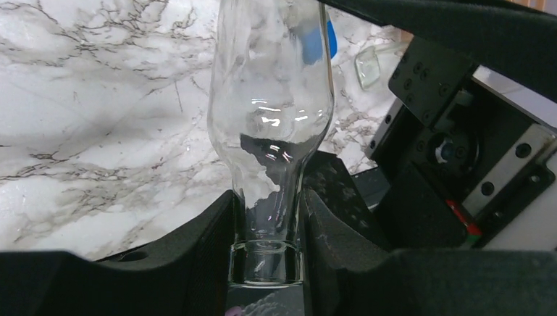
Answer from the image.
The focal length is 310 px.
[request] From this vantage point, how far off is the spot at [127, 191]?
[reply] About 28.8 cm from the camera.
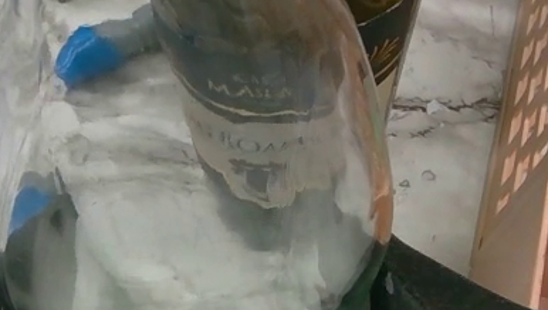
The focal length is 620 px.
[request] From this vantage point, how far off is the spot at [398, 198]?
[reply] About 28.1 cm from the camera.
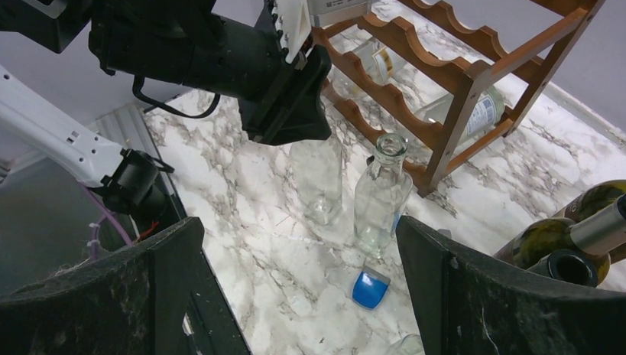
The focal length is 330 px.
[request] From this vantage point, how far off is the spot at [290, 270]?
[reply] About 51.9 cm from the camera.
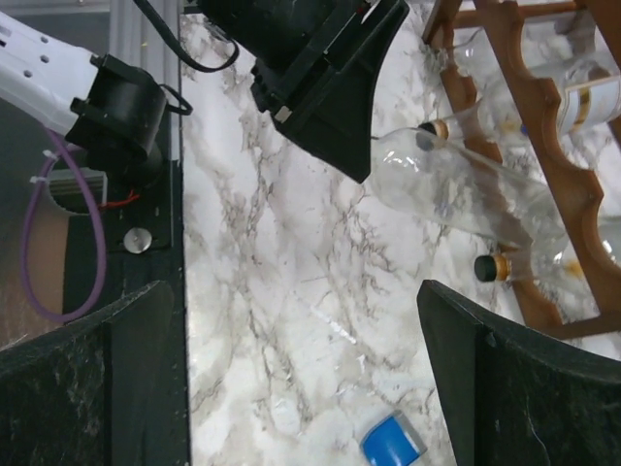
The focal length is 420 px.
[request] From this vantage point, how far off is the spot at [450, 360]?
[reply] About 11.6 cm from the camera.
